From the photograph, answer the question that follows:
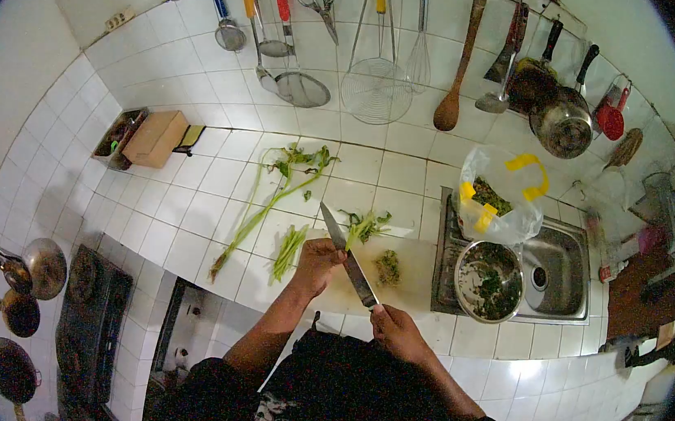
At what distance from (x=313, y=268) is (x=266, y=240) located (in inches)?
12.82

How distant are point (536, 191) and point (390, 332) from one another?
571mm

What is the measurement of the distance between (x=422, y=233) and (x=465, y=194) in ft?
0.813

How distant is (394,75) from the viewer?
1.809ft

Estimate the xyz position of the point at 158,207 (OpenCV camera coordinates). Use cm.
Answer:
(-68.1, -1.2, 78.8)

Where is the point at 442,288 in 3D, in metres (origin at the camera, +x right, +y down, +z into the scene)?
(0.295, 0.217, 0.638)

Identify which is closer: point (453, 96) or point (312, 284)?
point (312, 284)

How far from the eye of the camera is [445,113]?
0.606 metres

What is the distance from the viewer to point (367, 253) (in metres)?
0.674

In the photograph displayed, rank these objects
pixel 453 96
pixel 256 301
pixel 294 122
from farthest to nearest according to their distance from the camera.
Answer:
1. pixel 294 122
2. pixel 256 301
3. pixel 453 96

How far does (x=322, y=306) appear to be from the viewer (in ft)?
2.102

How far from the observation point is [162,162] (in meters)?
0.881

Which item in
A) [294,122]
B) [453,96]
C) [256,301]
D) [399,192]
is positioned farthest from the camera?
[294,122]

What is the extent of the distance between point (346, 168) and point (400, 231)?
0.912 ft

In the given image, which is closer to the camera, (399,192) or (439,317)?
(439,317)

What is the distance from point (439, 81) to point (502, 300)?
62.9 centimetres

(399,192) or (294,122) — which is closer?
(399,192)

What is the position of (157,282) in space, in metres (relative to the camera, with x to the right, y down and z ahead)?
(-0.772, 0.311, 0.850)

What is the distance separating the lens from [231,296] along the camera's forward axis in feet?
2.110

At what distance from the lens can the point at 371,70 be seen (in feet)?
1.824

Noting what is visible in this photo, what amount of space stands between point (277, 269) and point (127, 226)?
0.700 m

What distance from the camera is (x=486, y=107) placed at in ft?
1.610

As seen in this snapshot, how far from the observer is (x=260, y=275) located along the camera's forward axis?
2.194 feet
